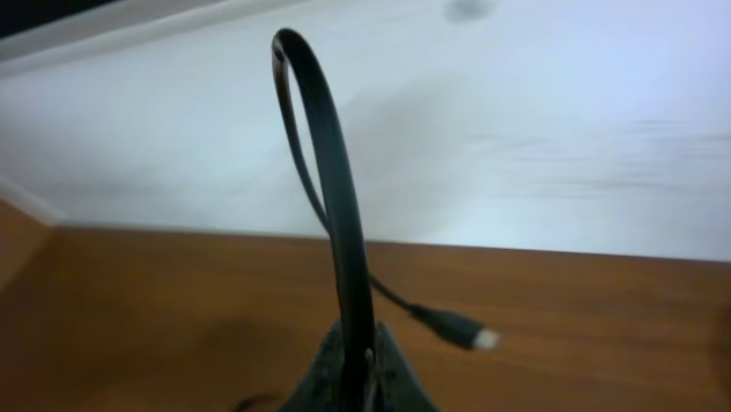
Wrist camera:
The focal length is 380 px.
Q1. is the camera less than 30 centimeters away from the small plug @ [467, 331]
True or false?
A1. False

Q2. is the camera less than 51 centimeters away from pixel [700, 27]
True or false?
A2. True

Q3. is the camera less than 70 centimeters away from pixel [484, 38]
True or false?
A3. True

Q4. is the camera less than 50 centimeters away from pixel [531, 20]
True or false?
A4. True

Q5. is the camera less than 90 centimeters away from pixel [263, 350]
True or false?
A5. True

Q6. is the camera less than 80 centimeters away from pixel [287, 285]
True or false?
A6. True

